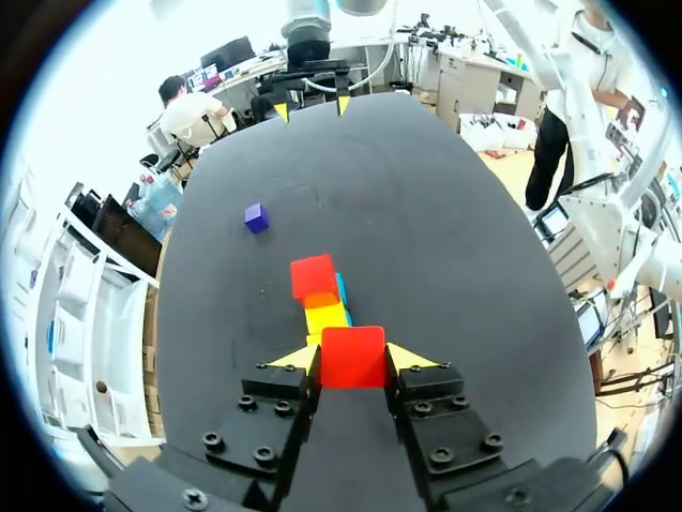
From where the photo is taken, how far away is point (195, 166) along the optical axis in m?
0.533

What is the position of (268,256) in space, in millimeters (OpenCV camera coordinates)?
(-109, 0, 327)

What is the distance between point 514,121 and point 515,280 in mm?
2222

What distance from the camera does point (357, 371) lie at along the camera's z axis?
0.312 feet

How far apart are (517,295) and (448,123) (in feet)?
6.686

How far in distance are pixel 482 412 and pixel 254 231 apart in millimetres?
414

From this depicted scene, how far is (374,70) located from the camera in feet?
6.462

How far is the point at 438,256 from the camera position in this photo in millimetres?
284

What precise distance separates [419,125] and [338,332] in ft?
1.706

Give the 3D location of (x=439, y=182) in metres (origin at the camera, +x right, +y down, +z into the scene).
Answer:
(0.168, -0.128, 0.349)

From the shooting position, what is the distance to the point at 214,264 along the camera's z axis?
338 millimetres

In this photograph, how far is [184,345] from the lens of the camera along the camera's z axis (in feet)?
0.894

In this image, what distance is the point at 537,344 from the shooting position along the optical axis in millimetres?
195

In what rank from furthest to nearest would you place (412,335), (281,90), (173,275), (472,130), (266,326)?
(472,130) > (173,275) > (281,90) > (266,326) > (412,335)

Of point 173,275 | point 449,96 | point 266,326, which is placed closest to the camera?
point 266,326

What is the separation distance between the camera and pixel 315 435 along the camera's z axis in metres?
0.197

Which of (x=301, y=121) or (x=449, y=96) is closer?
(x=301, y=121)

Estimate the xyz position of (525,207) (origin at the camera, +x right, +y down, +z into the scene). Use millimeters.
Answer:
(1275, -353, 1158)

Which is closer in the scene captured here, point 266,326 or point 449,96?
point 266,326

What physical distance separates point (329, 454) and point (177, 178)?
2.566 meters

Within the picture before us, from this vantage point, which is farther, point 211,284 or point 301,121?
point 301,121

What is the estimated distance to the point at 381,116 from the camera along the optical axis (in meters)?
0.487

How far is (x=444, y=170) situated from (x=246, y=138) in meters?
0.525
